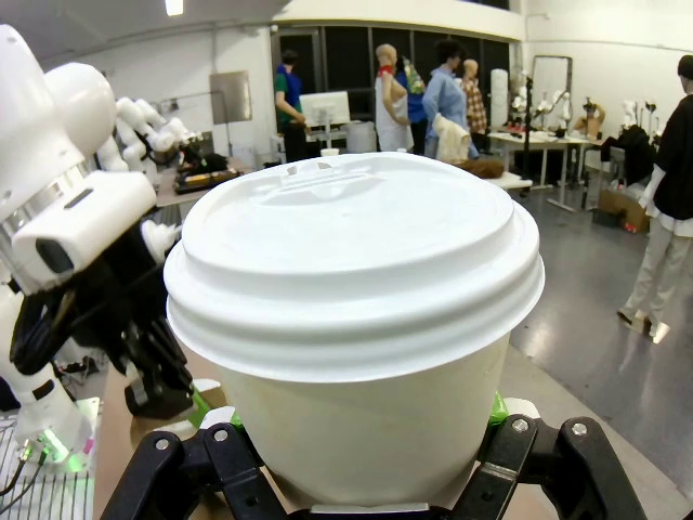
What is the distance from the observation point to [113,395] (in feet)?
2.115

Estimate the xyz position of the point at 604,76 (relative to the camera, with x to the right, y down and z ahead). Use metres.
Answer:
(4.137, -3.088, 4.806)

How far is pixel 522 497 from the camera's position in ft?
1.404

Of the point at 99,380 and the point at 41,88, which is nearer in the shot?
the point at 41,88

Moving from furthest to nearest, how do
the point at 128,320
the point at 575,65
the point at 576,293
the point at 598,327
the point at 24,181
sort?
the point at 575,65 → the point at 576,293 → the point at 598,327 → the point at 128,320 → the point at 24,181

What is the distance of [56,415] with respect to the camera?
616 millimetres

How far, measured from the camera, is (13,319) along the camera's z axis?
54.2 cm

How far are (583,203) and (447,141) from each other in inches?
112.72

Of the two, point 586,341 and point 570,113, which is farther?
point 570,113

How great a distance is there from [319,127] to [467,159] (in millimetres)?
2891

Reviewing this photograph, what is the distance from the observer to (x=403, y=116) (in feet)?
9.716

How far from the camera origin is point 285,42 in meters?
5.445

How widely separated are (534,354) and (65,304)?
229.6 centimetres

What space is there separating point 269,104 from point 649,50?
19.635ft

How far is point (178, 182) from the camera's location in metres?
2.060

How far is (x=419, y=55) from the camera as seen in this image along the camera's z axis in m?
6.051

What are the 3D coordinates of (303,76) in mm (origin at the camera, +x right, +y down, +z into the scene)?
(-678, -3064, 5743)

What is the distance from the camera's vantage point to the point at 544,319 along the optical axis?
7.762 feet

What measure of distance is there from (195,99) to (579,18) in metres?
6.483

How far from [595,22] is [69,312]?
7.307 metres

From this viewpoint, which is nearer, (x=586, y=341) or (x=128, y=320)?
(x=128, y=320)

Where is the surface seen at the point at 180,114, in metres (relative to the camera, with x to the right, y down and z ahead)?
(-2.538, -2.367, 5.350)

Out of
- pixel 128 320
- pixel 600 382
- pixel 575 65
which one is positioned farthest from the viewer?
pixel 575 65
